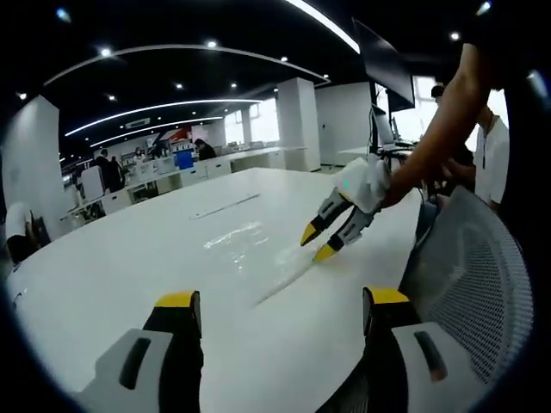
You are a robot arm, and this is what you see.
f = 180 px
Give me the depth of the spot at (365, 235). No need to be exact. Say it as you would aloud.
Answer:
Fifteen inches.
The spot at (213, 82) or the spot at (176, 272), which one's closer?
Answer:
The spot at (176, 272).
checking depth order, the spot at (244, 186) or the spot at (411, 270) nearer the camera?
Answer:
The spot at (411, 270).
